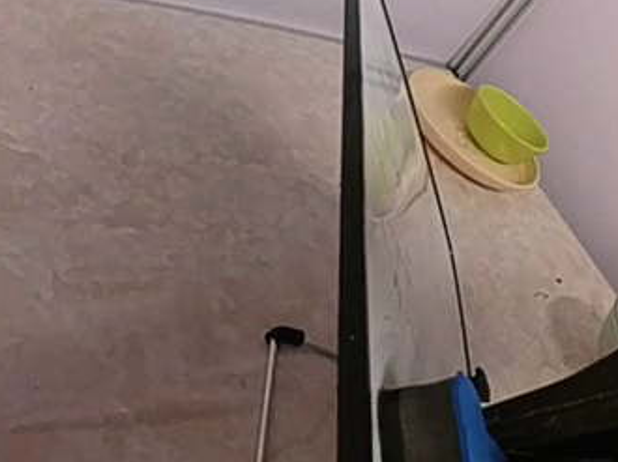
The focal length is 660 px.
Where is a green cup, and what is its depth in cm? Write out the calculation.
Pixel: (502, 129)
Opposite edges: (474, 100), (533, 158)
Size in pixels = sqrt((533 - 474)^2 + (158 - 100)^2) = 83 px
Real size: about 9.9 cm
Distance = focal length * real size / size in pixels = 660 * 9.9 / 83 = 78.7 cm
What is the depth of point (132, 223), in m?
0.42
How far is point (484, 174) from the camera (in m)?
0.73
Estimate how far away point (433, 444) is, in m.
0.12
